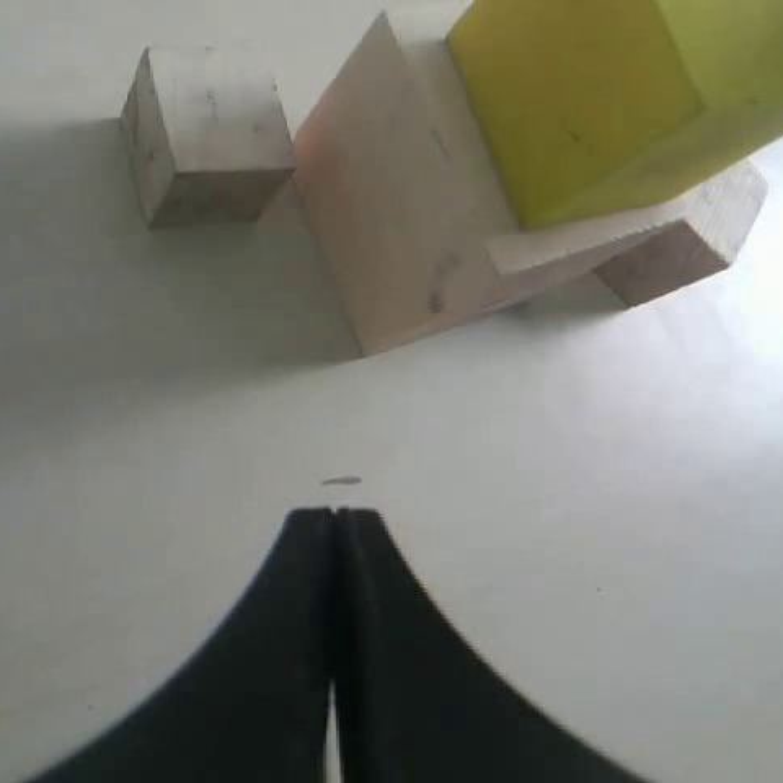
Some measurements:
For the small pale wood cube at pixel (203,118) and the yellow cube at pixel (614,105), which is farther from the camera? small pale wood cube
